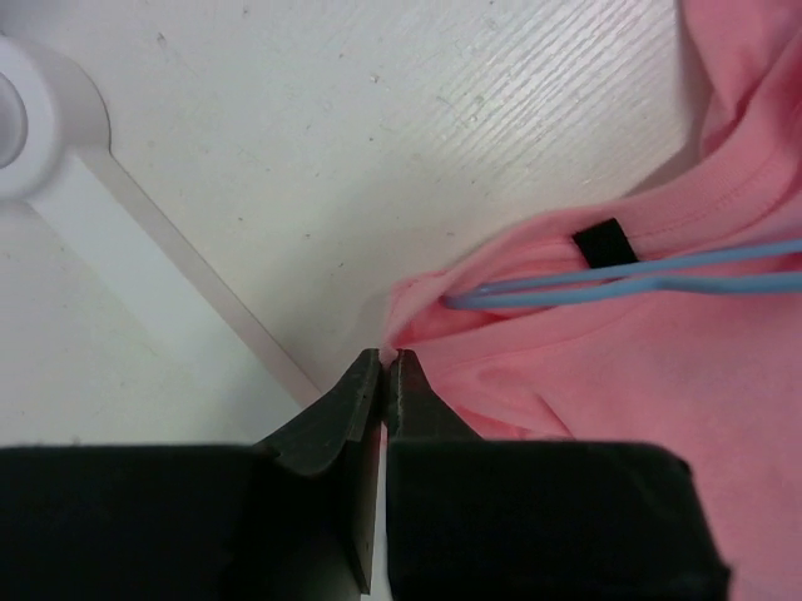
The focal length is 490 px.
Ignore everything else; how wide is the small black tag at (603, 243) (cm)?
It measures about 1.5 cm.
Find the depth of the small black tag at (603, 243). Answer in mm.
Depth: 169 mm.
